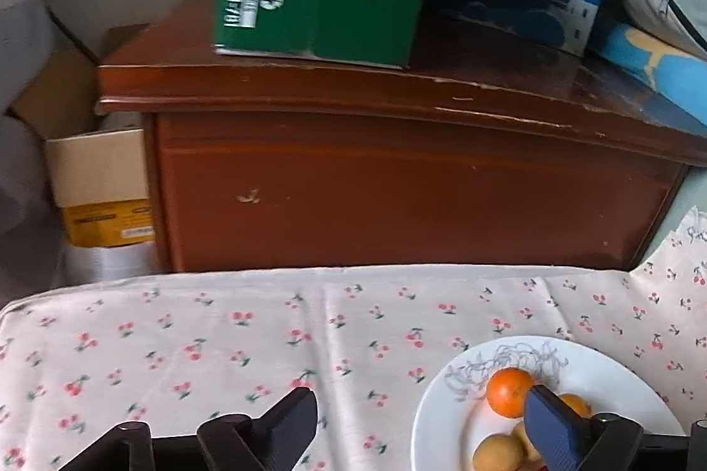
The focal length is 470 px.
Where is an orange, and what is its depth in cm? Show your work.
Pixel: (508, 388)
Edges: (498, 414), (515, 369)
Span in the image = sqrt((515 - 498)^2 + (414 - 369)^2) = 48 px
Physical span ≈ 3.1 cm
Distance = focal length * physical span / span in the image = 470 * 3.1 / 48 = 30.4 cm
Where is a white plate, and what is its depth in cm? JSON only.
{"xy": [455, 417], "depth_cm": 27.8}
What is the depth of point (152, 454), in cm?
7.8
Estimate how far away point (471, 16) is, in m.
0.47
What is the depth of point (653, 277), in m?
0.43
